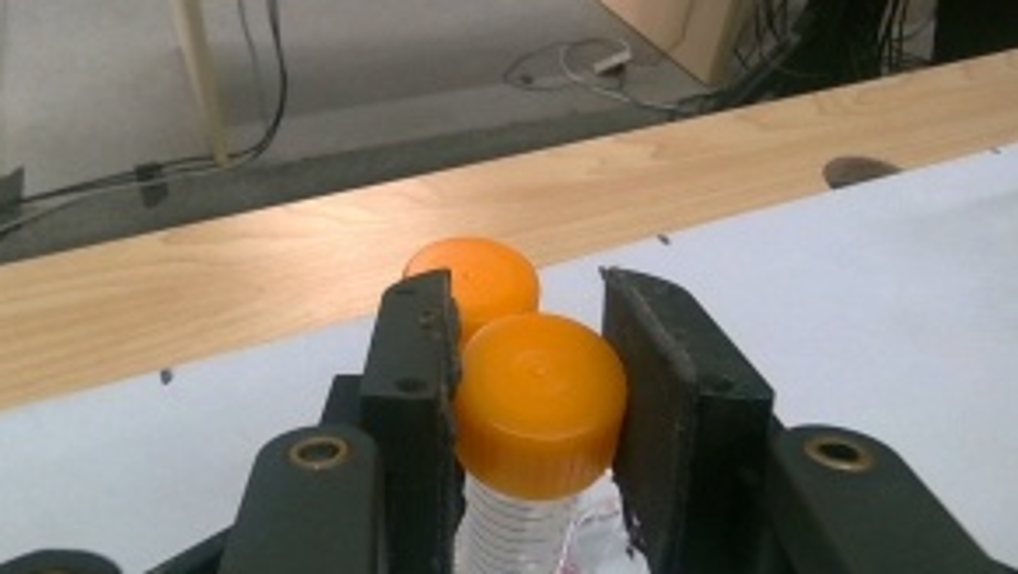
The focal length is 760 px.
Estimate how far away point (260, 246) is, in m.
0.332
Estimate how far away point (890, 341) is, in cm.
27.8
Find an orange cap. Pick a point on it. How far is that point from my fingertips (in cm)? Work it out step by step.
Where the fingertips would meet: at (519, 368), depth ≈ 11.2 cm
Orange cap: at (540, 393), depth ≈ 8.8 cm
Ahead = object depth - fingertip depth = 8.8 - 11.2 = -2.4 cm
Right of the fingertips ≈ 0.0 cm
Down from the fingertips ≈ 0.2 cm
Total distance = √(ahead² + right² + down²) = √((-2.4)² + 0.0² + 0.2²) = 2.4 cm
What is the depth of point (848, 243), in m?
0.317
